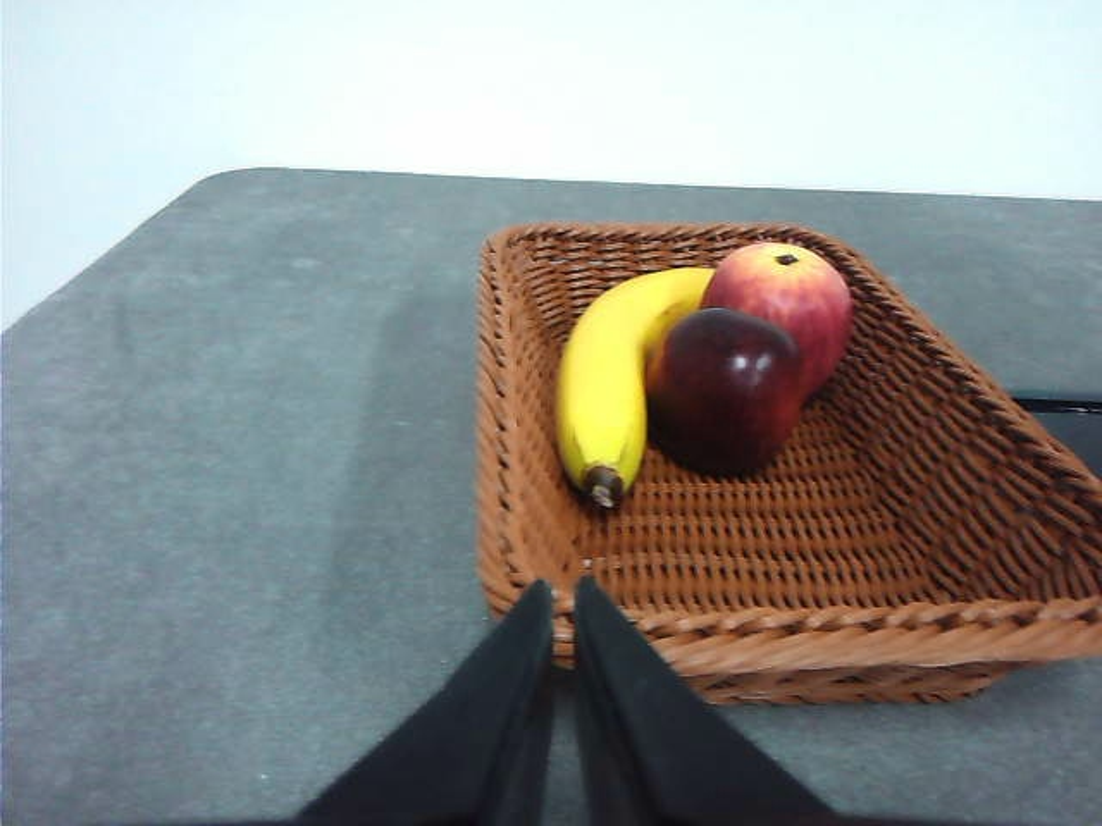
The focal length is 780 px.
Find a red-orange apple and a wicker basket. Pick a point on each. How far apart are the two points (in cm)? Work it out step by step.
Red-orange apple: at (786, 284), depth: about 34.0 cm
Wicker basket: at (913, 554), depth: about 29.1 cm
Offset across the image: about 11.4 cm
Depth offset = 34.0 - 29.1 = 4.9 cm
Total distance = sqrt(offset across the image^2 + depth offset^2) = sqrt(11.4^2 + 4.9^2) = 12.4 cm
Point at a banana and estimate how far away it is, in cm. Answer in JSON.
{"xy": [603, 396], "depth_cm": 30.4}
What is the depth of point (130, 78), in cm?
64.1
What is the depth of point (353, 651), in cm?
25.6
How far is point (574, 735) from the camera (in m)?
0.23
